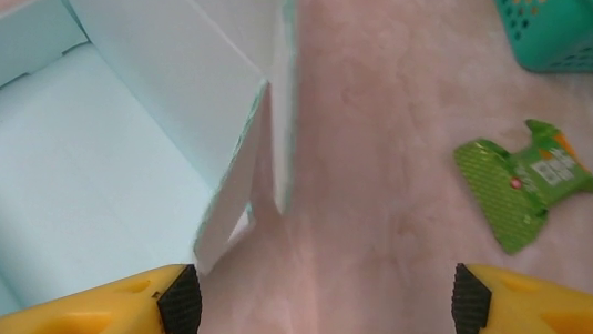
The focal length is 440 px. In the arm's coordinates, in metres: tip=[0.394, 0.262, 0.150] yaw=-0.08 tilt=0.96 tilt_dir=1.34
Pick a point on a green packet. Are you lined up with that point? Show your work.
Green packet: at (517, 185)
Spot straight below the gripper: (268, 328)
Offset right in the image: about 0.142 m
Offset up in the image: about 0.077 m
Image right, in the arm's axes = (cos(yaw), sin(yaw)) = (cos(-0.08), sin(-0.08)) = (0.997, -0.080)
Image up, in the arm's axes = (-sin(yaw), cos(yaw)) = (0.080, 0.997)
Move = offset right * image right + offset up * image up = 0.142 * (0.997, -0.080) + 0.077 * (0.080, 0.997) = (0.148, 0.065) m
New position = tip + move = (0.394, 0.262) + (0.148, 0.065) = (0.542, 0.327) m
Length of the move = sqrt(0.148^2 + 0.065^2) = 0.162 m
Lined up (within 0.02 m)? 0.162 >= 0.02, so no
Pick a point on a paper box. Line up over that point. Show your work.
Paper box: at (122, 85)
Spot straight below the gripper: (268, 328)
Offset right in the image: about -0.092 m
Offset up in the image: about 0.126 m
Image right, in the arm's axes = (cos(yaw), sin(yaw)) = (cos(-0.08), sin(-0.08)) = (0.997, -0.080)
Image up, in the arm's axes = (-sin(yaw), cos(yaw)) = (0.080, 0.997)
Move = offset right * image right + offset up * image up = -0.092 * (0.997, -0.080) + 0.126 * (0.080, 0.997) = (-0.082, 0.133) m
New position = tip + move = (0.394, 0.262) + (-0.082, 0.133) = (0.312, 0.395) m
Length of the move = sqrt((-0.082)^2 + 0.133^2) = 0.156 m
Already lined up (within 0.02 m)? 0.156 >= 0.02, so no
